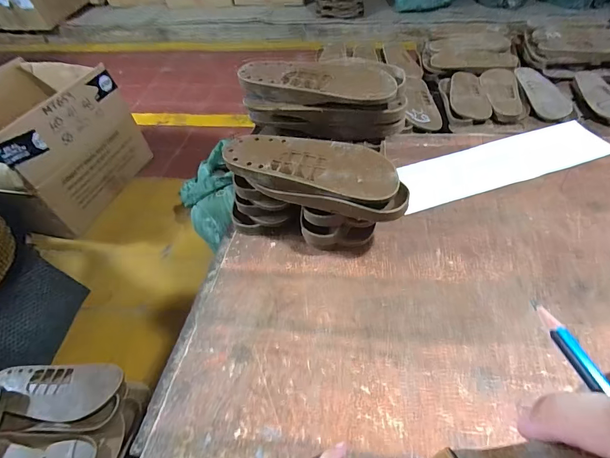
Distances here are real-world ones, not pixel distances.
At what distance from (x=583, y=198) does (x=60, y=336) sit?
1303 mm

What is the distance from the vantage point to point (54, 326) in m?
1.056

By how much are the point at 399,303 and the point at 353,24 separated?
2.364 metres

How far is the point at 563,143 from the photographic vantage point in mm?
563

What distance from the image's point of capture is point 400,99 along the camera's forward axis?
484 millimetres

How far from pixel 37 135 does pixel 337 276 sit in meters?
1.172

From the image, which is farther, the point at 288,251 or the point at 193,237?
the point at 193,237

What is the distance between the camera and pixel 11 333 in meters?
0.951

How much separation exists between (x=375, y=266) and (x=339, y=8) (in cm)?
234.9

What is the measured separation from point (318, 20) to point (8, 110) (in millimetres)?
1802

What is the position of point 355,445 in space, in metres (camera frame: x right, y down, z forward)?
(0.049, 0.207, 0.334)

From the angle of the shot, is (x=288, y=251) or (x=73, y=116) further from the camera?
(x=73, y=116)

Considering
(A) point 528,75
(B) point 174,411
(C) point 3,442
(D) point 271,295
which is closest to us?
(B) point 174,411

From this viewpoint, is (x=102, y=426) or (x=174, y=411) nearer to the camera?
(x=174, y=411)

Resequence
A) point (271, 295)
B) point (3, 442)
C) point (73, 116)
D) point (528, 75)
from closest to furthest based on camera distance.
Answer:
1. point (271, 295)
2. point (3, 442)
3. point (528, 75)
4. point (73, 116)

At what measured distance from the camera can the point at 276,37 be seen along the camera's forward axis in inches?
99.34

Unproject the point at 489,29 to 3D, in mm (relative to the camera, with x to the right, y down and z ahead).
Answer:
(631, -681, 1151)

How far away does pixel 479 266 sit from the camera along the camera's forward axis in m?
0.441

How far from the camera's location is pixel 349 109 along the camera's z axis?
0.480 meters

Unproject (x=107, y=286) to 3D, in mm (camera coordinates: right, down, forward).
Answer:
(-621, 184, 1180)

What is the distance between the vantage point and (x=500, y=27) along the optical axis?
45.30 inches

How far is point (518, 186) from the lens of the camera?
1.712 feet

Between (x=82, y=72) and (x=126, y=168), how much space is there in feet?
1.186
